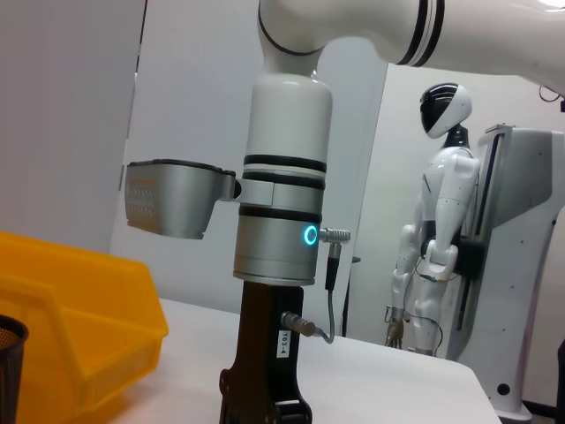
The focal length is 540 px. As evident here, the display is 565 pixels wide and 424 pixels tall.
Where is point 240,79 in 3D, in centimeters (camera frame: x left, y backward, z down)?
(5.8, -86.1, -21.4)

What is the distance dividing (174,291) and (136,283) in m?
0.384

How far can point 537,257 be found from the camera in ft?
6.271

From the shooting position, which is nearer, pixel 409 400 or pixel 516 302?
pixel 409 400

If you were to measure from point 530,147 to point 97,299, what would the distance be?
1.763 meters

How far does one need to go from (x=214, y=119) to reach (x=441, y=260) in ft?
3.976

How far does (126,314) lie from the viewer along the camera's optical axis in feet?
1.726

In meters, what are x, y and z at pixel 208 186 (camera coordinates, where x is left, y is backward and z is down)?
(0.047, -0.371, -0.019)

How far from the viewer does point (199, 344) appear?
2.255ft

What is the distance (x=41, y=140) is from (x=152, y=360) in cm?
33.8

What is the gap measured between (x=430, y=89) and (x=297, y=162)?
183.2cm

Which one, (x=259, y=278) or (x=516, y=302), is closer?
(x=259, y=278)

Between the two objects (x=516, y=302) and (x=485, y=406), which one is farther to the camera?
(x=516, y=302)

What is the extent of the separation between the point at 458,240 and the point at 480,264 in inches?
4.82

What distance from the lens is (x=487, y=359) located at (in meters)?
1.960

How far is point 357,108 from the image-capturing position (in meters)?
0.834

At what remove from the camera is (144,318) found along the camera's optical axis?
52.3cm

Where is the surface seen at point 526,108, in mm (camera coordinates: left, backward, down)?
(-1140, -2478, -483)

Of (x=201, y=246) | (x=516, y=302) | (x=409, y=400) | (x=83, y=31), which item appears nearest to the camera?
(x=409, y=400)

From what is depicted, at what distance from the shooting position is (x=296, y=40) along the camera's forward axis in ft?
1.287

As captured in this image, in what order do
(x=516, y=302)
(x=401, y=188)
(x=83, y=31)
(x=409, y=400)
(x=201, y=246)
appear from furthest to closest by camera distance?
(x=401, y=188) → (x=516, y=302) → (x=201, y=246) → (x=83, y=31) → (x=409, y=400)

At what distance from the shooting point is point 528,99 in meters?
2.476

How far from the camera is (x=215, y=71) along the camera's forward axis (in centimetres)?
86.7
